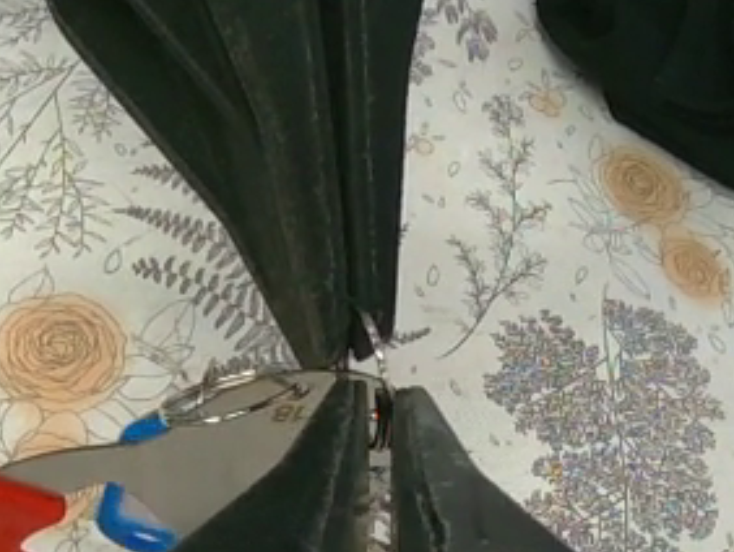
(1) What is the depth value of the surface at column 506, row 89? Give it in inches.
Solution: 16.5 in.
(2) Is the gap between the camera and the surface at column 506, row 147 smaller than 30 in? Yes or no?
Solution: Yes.
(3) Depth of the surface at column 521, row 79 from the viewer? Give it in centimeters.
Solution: 42.6 cm.
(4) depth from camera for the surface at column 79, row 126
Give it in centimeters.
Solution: 35.0 cm.
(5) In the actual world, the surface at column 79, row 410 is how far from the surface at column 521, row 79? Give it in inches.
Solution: 9.1 in.
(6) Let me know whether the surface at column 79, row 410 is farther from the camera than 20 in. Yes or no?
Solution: No.
